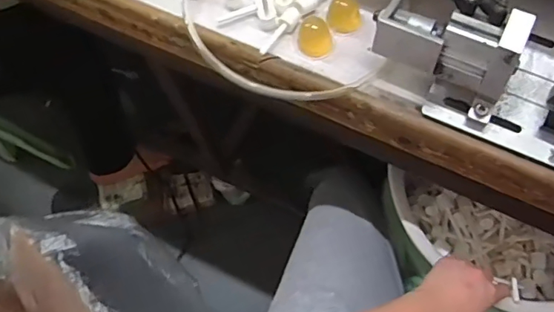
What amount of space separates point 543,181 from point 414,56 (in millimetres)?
170

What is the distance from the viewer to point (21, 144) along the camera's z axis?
125.5cm

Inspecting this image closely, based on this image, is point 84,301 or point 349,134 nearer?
point 349,134

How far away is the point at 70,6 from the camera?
2.058ft

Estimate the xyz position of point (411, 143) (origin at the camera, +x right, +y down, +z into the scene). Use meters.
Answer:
(0.141, -0.013, 0.499)

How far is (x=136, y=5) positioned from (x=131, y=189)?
0.692 metres

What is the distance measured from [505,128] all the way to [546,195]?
0.259 ft

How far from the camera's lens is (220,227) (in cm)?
122.7

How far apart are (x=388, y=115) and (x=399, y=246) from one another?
30.5 cm

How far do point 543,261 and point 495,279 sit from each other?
0.066 metres

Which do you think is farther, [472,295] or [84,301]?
[84,301]

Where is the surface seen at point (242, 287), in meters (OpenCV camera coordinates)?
(-0.066, 0.282, 1.130)

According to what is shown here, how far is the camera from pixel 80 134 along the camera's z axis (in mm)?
1117

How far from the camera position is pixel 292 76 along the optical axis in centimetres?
51.8

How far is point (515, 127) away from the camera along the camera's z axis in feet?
1.456

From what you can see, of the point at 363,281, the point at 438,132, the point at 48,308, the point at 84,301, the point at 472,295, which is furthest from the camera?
the point at 48,308

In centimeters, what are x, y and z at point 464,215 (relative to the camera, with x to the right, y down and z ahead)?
(25.3, 7.9, 64.4)

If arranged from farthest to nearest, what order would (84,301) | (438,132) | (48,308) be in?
(48,308), (84,301), (438,132)

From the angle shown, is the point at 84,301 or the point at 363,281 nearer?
the point at 363,281

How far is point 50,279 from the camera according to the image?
77.3 cm

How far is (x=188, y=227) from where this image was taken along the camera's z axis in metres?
1.211

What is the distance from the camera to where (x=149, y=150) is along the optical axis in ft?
3.716

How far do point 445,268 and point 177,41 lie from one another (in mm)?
388
